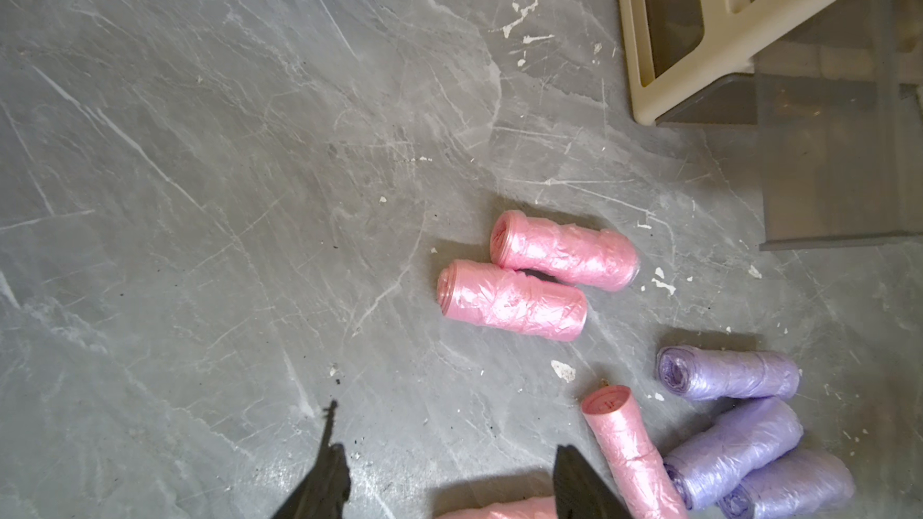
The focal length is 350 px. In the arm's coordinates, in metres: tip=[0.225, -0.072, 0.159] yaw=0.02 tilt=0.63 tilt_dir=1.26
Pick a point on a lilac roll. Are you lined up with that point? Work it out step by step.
Lilac roll: pixel (756, 431)
Spot straight below the gripper: (396, 373)
Error right in the picture ≈ 0.265 m
Error up in the picture ≈ -0.046 m
Picture right, in the arm's axes = (cos(yaw), sin(yaw)) = (cos(0.02), sin(0.02)) = (1.000, 0.020)
Picture up, in the arm's axes = (-sin(yaw), cos(yaw)) = (-0.020, 1.000)
Move = error right * picture right + error up * picture up = 0.265 * (1.000, 0.020) + (-0.046) * (-0.020, 1.000) = (0.266, -0.041) m
Goal = tip + move = (0.225, -0.072) + (0.266, -0.041) = (0.491, -0.113) m
Distance to move = sqrt(0.266^2 + (-0.041)^2) = 0.269 m
Lined up (within 0.02 m)? 0.269 >= 0.02, so no
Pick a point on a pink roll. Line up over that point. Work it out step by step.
Pink roll: pixel (609, 408)
Spot straight below the gripper: (396, 373)
Error right in the picture ≈ 0.146 m
Error up in the picture ≈ -0.024 m
Picture right, in the arm's axes = (cos(yaw), sin(yaw)) = (cos(0.02), sin(0.02)) = (1.000, 0.020)
Picture up, in the arm's axes = (-sin(yaw), cos(yaw)) = (-0.020, 1.000)
Move = error right * picture right + error up * picture up = 0.146 * (1.000, 0.020) + (-0.024) * (-0.020, 1.000) = (0.146, -0.021) m
Goal = tip + move = (0.225, -0.072) + (0.146, -0.021) = (0.371, -0.093) m
Distance to move = sqrt(0.146^2 + (-0.021)^2) = 0.148 m
Lined up to begin with (within 0.02 m)? 0.148 >= 0.02, so no
